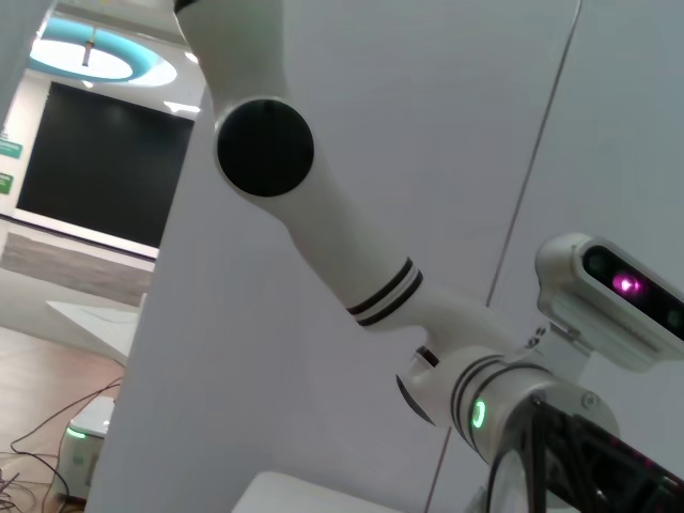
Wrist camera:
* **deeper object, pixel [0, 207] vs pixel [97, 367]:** pixel [0, 207]
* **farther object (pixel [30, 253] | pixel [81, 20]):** pixel [30, 253]
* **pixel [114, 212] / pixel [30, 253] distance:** 0.49 m
